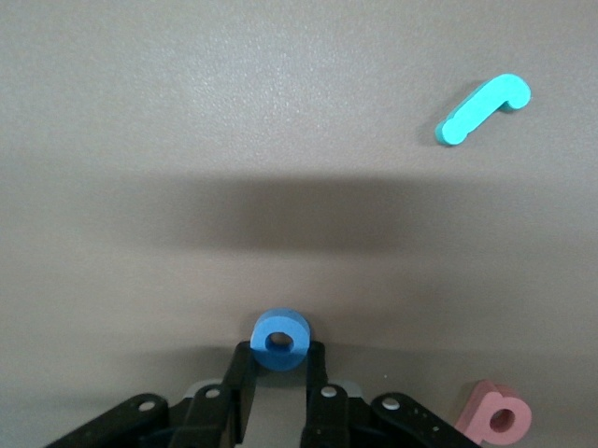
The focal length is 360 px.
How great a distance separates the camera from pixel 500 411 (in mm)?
163

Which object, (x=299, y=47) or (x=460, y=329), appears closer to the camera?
(x=299, y=47)

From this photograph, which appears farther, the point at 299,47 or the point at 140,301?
the point at 140,301

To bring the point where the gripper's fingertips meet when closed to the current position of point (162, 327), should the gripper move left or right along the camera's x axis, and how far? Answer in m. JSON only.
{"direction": "left", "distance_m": 0.050}

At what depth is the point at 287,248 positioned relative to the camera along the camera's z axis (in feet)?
0.485

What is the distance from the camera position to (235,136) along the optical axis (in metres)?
0.139

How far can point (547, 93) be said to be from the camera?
134mm

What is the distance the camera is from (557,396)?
161mm

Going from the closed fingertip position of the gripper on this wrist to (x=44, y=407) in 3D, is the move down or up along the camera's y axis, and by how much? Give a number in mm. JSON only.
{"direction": "down", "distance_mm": 20}

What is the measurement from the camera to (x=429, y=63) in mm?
132

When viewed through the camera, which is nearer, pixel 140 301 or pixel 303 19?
pixel 303 19

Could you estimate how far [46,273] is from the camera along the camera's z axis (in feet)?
0.496

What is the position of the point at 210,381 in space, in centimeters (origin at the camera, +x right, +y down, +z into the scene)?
(-4.0, 6.8, 15.9)

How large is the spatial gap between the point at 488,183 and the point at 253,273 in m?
0.100

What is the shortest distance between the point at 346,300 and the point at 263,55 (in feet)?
0.332

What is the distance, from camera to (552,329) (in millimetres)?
154

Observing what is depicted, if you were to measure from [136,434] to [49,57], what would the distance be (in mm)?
134

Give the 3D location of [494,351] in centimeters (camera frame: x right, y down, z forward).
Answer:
(8.4, 5.4, 15.6)

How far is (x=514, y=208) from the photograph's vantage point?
14.3 centimetres

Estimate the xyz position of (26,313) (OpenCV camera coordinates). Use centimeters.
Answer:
(-11.9, 3.7, 15.5)

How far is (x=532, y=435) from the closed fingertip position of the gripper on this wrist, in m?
0.121

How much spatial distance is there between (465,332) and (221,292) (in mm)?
106

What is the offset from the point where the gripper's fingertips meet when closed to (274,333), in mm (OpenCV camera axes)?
(-2, -17, -8)

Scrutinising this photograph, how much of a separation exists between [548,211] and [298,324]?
0.110 metres

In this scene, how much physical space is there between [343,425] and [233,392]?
4.6cm
